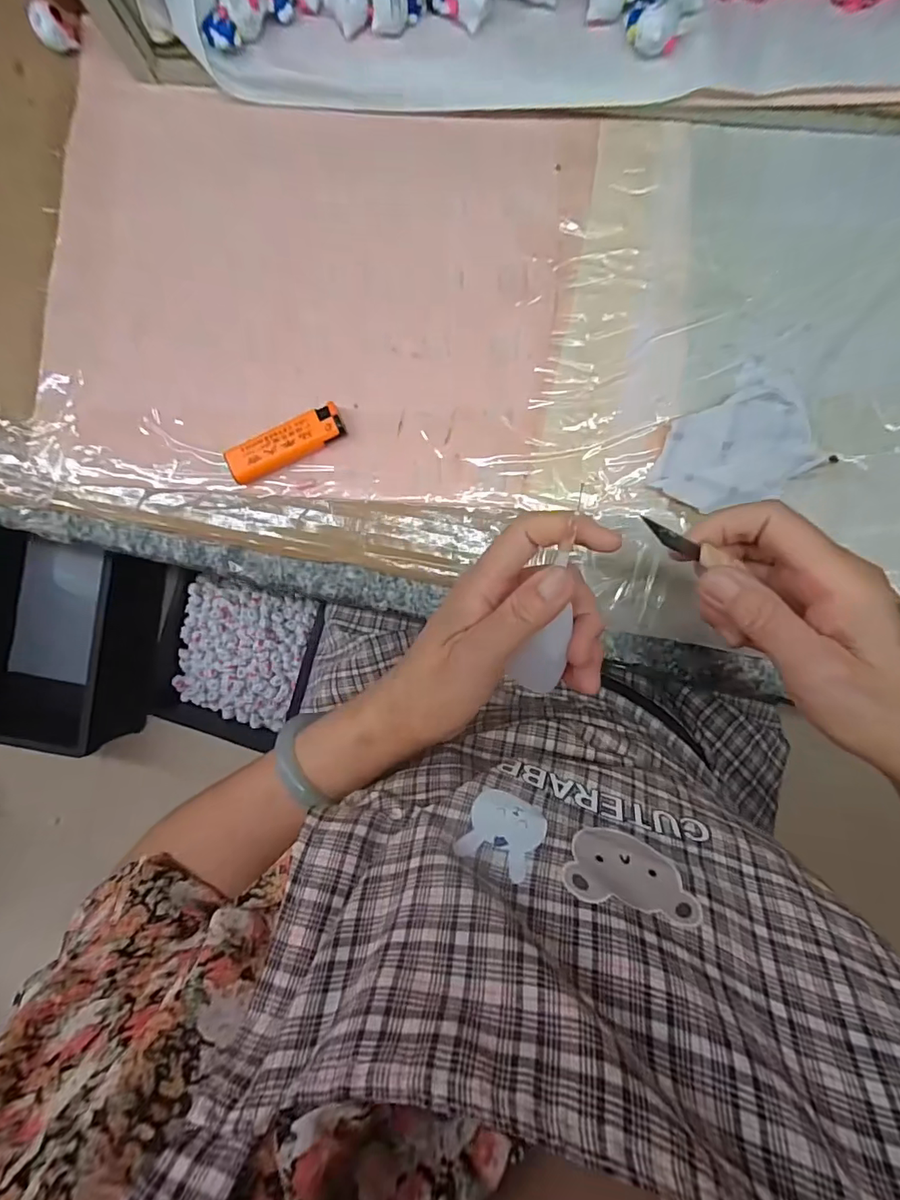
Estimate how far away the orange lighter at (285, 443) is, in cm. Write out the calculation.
Edge pixels: (228, 471), (341, 418)
Actual size ≈ 8.3 cm
Size in the image = sqrt((341 - 228)^2 + (471 - 418)^2) = 125 px
Focal length ≈ 510 px
Depth = focal length * actual size / size in the image = 510 * 8.3 / 125 = 33.9 cm
